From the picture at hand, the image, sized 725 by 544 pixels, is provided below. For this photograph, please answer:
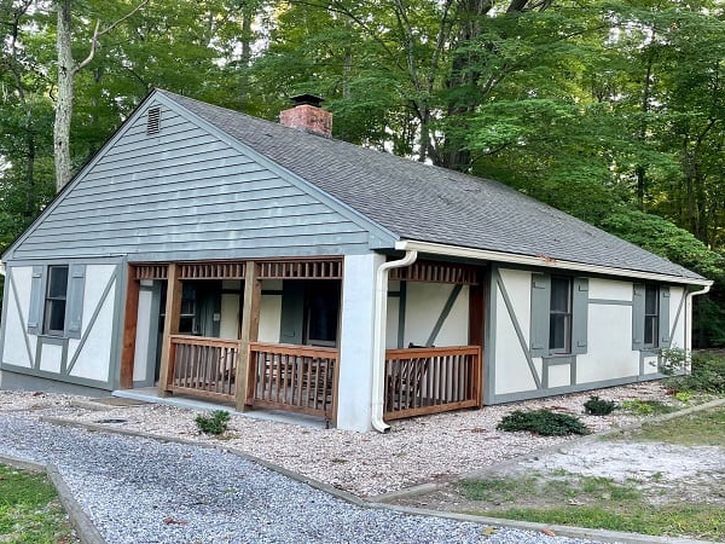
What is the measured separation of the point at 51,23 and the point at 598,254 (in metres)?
15.9

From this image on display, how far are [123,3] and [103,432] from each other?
15.1 m

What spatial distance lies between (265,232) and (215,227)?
1111 mm

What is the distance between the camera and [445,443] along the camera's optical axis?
6818mm

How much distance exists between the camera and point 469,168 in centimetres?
1991

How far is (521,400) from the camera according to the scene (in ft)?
32.6

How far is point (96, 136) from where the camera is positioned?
60.3 ft

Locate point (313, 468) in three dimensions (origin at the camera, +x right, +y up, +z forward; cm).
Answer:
(-45, -178, 559)

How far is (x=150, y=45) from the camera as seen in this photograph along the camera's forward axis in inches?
707

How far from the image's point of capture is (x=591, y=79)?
2278 cm

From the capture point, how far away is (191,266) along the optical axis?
9913 mm

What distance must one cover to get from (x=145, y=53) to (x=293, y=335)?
1134 centimetres

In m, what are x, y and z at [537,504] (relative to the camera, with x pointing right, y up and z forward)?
(1.32, -1.76, 4.71)

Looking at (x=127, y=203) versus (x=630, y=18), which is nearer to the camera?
(x=127, y=203)

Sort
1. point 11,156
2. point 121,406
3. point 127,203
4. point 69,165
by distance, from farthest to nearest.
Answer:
point 11,156 → point 69,165 → point 127,203 → point 121,406

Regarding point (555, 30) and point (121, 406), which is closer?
point (121, 406)

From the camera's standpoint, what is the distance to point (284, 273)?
28.3 ft

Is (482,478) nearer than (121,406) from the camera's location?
Yes

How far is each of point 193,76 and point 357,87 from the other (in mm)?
5156

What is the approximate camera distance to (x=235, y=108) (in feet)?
66.7

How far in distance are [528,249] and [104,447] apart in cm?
648

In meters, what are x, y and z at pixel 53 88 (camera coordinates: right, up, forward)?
(-11.43, 6.78, 22.67)

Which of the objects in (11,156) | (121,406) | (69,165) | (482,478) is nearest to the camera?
(482,478)
